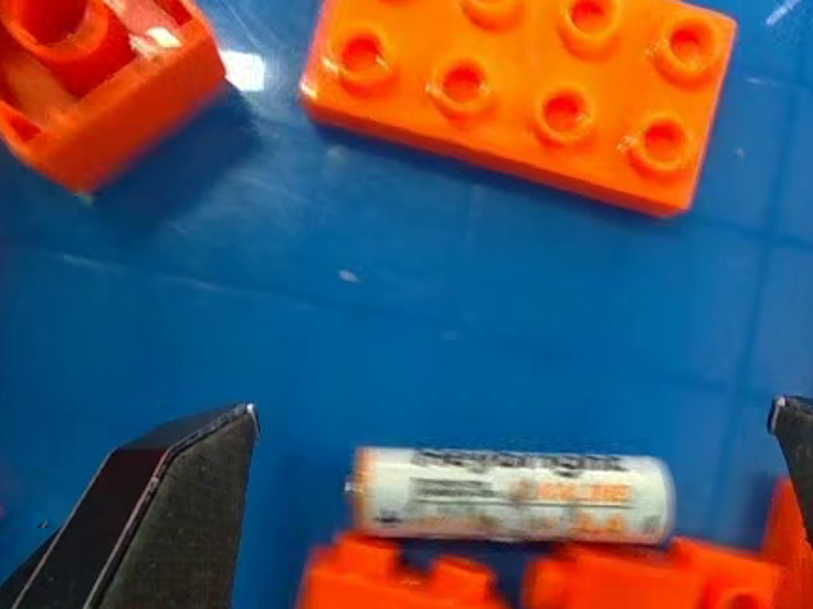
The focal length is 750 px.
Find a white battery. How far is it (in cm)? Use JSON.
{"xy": [478, 494], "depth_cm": 11.1}
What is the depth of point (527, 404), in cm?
12.3
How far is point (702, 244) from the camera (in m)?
0.127
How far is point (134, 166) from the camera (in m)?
0.116
